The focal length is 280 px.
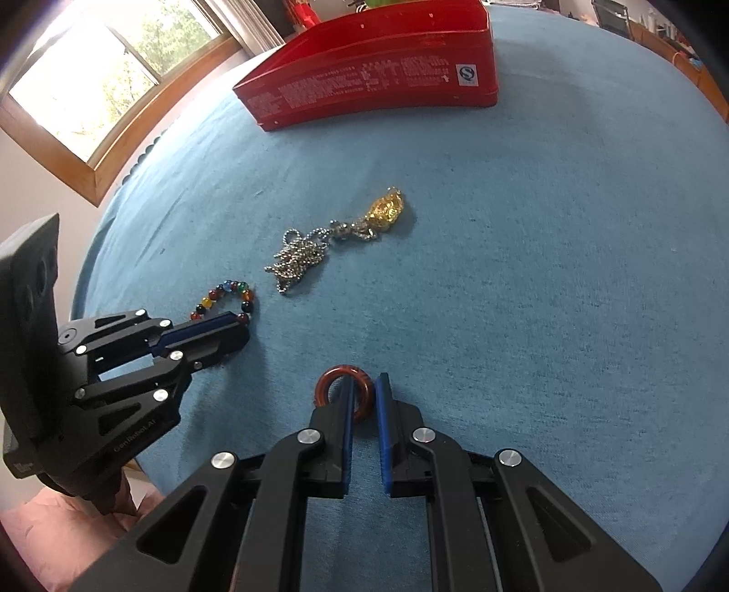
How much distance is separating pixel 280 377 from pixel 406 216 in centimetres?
11.5

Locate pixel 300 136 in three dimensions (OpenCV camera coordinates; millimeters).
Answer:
(-59, -162, 220)

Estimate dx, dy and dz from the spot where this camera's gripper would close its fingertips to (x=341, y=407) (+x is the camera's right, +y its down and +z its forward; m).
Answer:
(-0.009, -0.002, -0.033)

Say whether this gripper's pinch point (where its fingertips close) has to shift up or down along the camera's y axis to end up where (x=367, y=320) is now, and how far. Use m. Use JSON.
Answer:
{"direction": "up", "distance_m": 0.031}

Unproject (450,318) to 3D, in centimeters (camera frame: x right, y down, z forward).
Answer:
(4.0, 0.4, 12.7)

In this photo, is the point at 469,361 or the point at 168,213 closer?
the point at 469,361

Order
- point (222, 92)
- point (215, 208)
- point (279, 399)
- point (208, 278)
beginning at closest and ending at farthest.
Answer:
1. point (279, 399)
2. point (208, 278)
3. point (215, 208)
4. point (222, 92)

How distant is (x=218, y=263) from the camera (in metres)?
0.197

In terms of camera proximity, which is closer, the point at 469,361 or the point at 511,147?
the point at 469,361

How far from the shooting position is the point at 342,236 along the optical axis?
16.0 centimetres

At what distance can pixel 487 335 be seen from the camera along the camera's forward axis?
0.118m

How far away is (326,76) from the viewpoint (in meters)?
0.173

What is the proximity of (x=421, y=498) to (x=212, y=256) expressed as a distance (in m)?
0.222

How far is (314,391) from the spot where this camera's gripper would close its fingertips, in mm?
28

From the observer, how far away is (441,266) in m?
0.136

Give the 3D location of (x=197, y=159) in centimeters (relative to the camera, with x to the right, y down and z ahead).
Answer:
(-23.7, -21.5, 30.2)

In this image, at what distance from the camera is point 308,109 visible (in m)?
0.215

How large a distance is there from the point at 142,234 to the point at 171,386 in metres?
0.325

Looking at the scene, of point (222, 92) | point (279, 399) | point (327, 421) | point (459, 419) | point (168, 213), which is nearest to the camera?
point (327, 421)

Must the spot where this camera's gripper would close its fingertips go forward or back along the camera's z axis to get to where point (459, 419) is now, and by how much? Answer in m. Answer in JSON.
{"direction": "back", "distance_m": 0.018}

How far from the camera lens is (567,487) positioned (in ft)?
0.266

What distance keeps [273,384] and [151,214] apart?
355 mm

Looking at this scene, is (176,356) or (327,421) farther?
(176,356)

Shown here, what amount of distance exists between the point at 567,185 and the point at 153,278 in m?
0.370

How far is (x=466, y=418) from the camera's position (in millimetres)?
110

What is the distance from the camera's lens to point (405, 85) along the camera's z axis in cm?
16.7
